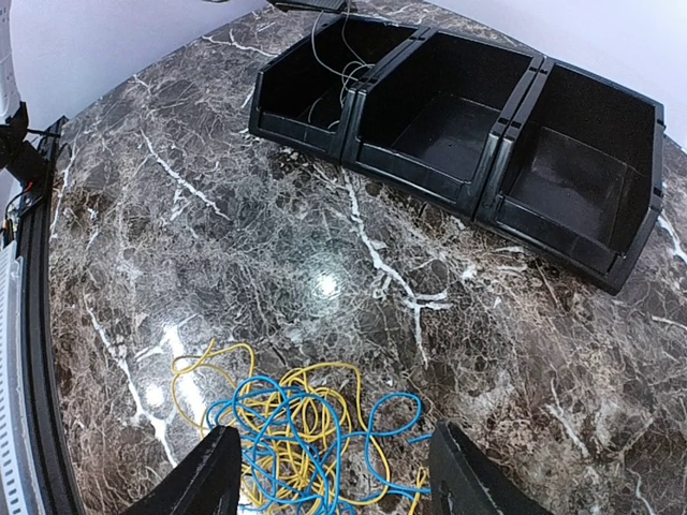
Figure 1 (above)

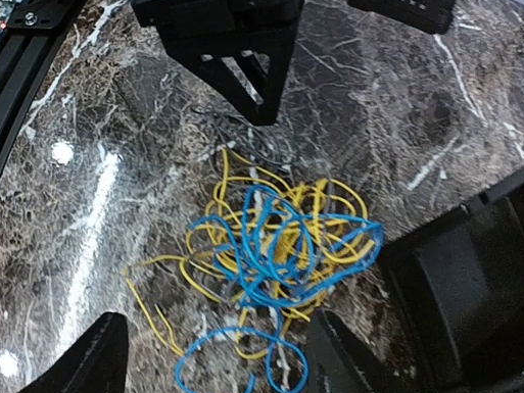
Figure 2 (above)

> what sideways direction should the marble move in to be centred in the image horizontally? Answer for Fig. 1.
right
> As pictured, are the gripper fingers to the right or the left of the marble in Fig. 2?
left
